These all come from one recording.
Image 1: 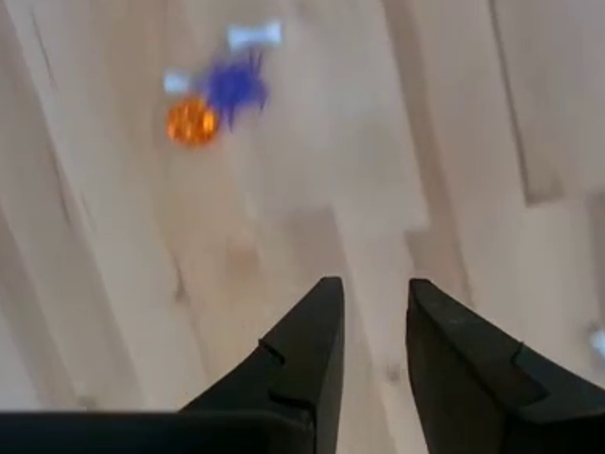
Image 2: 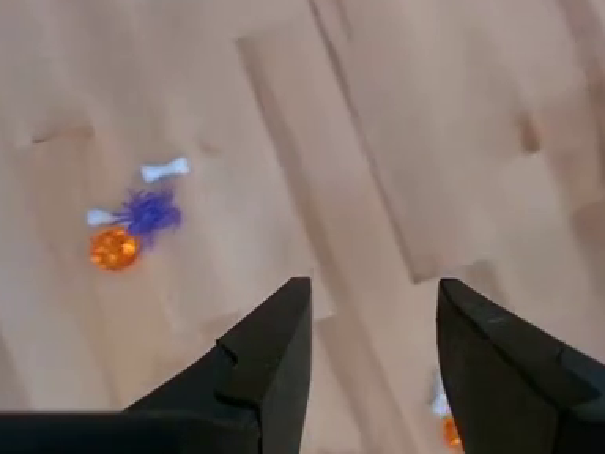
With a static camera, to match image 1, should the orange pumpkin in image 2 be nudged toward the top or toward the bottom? Toward the top.
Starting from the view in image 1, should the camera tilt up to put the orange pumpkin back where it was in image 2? Yes.
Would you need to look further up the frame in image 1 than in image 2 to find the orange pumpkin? Yes.
